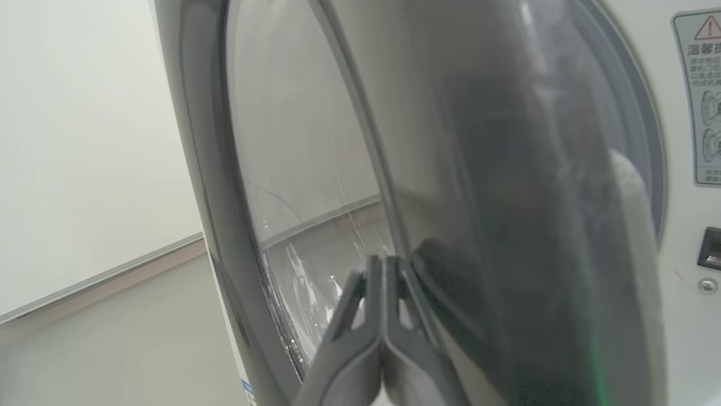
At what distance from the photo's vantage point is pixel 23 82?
823 mm

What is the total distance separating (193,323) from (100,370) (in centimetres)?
17.9

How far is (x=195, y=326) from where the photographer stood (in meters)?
0.909

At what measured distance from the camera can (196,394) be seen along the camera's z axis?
73.2 centimetres

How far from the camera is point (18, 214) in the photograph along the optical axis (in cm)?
85.3

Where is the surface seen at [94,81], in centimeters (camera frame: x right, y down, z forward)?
(-50.6, -23.1, 88.2)

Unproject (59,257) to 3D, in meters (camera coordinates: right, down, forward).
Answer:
(-0.601, 0.110, 0.909)

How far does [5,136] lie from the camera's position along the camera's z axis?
0.825 meters

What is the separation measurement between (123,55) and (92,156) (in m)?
0.205

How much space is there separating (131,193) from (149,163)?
0.073m

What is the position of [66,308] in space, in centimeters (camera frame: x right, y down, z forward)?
(-67.1, 24.0, 103.1)

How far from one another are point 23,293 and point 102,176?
27.8 cm

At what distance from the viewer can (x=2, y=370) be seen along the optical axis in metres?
0.840

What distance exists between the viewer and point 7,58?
802mm

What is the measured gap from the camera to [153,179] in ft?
3.291

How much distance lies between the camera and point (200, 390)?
739 mm
